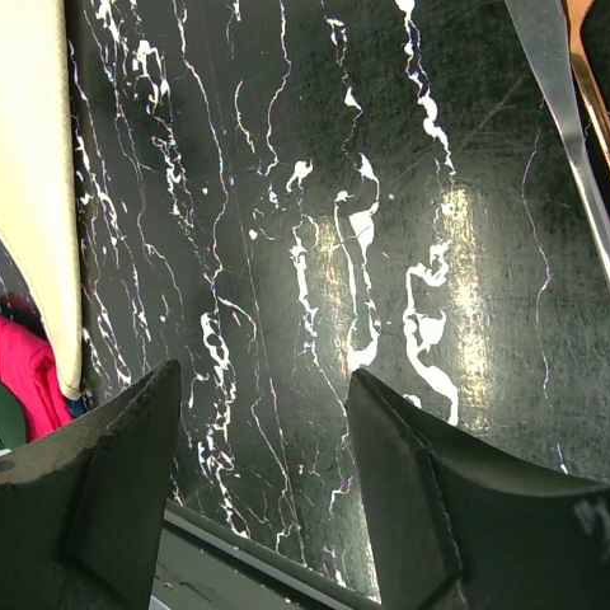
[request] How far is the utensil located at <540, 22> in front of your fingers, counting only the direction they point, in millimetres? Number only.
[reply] 115
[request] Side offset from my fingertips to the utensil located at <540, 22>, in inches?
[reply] right by 4.1
